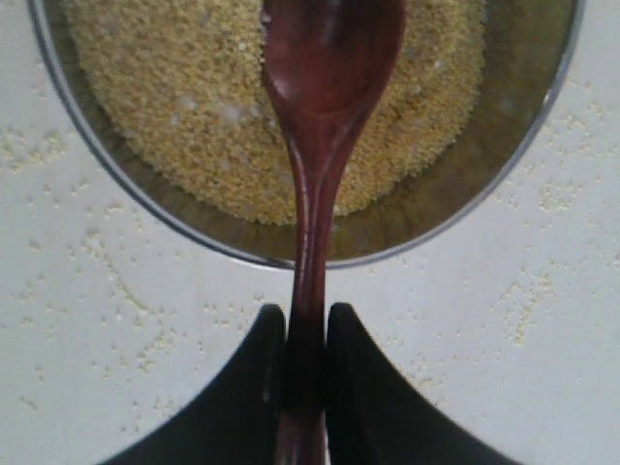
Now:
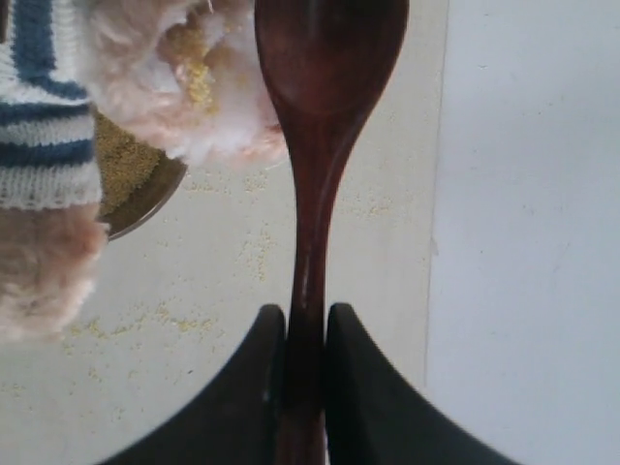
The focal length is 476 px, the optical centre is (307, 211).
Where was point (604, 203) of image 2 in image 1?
out of view
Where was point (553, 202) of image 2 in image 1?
out of view
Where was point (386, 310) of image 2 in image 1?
out of view
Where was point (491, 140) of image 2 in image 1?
out of view
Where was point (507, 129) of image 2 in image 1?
out of view
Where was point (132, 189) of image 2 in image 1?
[401, 177]
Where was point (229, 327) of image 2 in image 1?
[452, 396]
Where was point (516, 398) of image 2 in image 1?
out of view
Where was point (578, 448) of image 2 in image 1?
out of view
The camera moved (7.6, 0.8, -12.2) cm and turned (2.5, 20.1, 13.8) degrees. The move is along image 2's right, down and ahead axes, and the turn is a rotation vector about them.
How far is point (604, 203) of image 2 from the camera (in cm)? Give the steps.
Match in image 1: out of view, so can't triangulate
Depth: about 44.5 cm
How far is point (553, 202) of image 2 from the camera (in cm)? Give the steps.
Match in image 1: out of view, so can't triangulate
Depth: about 48.2 cm
